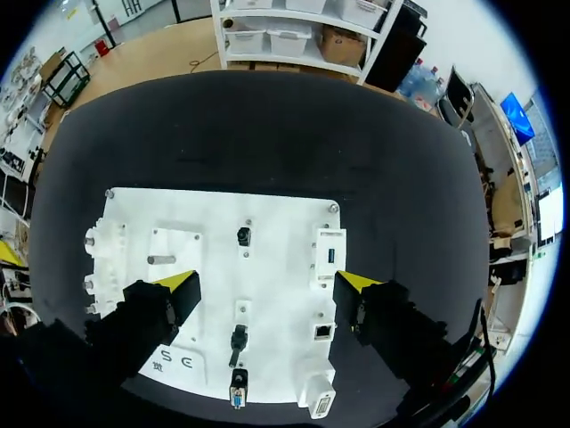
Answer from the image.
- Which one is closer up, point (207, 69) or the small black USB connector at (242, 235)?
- the small black USB connector at (242, 235)
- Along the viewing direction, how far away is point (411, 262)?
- 18.8 cm
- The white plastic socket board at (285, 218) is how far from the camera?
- 18.9 cm
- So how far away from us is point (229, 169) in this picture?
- 20.3 cm
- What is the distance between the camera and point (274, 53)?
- 100.5 cm
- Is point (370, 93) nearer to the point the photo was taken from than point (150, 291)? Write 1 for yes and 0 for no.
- 0
